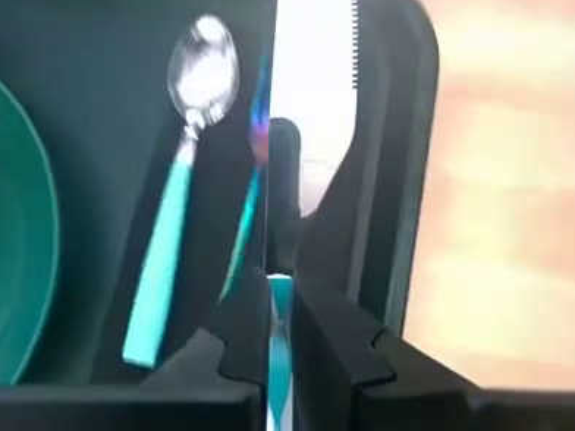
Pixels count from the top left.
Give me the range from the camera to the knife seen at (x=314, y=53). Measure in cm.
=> about 11.3 cm
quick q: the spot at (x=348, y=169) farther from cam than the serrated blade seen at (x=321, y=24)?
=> yes
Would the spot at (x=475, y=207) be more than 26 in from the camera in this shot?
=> no
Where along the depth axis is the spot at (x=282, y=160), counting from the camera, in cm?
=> about 11.2 cm
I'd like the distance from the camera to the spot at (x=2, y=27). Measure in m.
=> about 0.302 m
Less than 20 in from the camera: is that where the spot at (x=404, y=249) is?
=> yes
